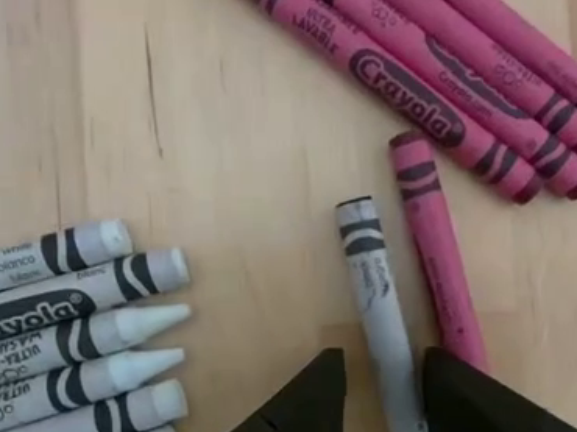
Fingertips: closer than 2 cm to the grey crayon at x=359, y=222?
no
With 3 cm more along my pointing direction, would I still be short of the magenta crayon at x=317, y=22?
no
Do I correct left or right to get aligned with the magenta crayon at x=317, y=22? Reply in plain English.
To grasp the magenta crayon at x=317, y=22, the jaws have to slide left.
